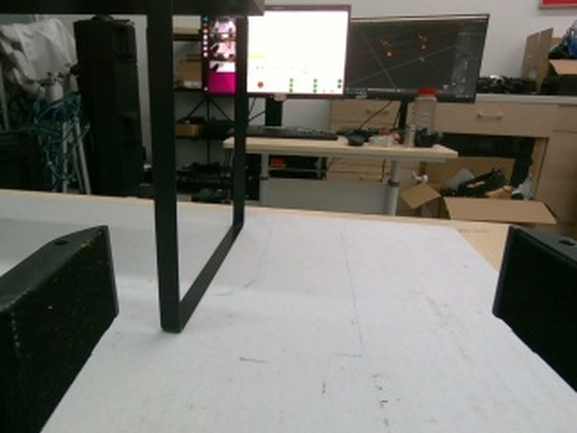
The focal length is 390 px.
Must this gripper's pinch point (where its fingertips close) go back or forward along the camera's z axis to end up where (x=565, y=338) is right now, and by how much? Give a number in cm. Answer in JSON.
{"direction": "back", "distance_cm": 3.4}

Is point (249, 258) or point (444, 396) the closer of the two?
point (444, 396)

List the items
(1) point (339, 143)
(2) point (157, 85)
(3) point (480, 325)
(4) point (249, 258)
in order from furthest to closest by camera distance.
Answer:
(1) point (339, 143)
(4) point (249, 258)
(3) point (480, 325)
(2) point (157, 85)

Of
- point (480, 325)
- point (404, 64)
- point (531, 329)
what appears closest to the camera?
point (531, 329)

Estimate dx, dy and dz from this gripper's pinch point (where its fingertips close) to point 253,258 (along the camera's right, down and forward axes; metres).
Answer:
(-0.033, 0.028, 0.220)

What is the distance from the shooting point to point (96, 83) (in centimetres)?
226.8

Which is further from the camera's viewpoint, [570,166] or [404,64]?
[570,166]

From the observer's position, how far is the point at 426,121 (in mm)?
1451

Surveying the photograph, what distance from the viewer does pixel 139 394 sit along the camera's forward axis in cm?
17.8

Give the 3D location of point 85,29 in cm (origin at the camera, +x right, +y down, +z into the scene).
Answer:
(-117.7, -108.3, 219.3)

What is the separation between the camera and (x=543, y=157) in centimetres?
233.0

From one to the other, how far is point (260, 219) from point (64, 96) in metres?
2.312

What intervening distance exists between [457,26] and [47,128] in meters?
2.065

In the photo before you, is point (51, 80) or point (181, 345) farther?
point (51, 80)

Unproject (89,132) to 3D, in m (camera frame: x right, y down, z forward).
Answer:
(-1.230, -0.518, 2.342)

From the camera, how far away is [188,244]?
1.161 feet

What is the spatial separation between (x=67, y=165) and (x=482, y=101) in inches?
95.78

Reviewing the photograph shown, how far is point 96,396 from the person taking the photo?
0.572 feet

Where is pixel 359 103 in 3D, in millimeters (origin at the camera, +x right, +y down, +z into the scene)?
(434, -692, 2426)

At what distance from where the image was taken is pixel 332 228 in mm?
420

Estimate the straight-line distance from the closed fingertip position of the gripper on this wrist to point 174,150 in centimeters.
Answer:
10.5

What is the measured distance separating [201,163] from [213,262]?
3237 millimetres

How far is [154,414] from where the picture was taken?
0.168 meters

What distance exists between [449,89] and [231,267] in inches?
59.55

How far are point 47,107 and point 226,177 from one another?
133.4 centimetres

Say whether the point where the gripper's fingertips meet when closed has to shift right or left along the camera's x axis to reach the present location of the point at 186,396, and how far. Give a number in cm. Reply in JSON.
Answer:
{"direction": "left", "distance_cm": 5.0}

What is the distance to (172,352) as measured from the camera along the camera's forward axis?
0.680 feet
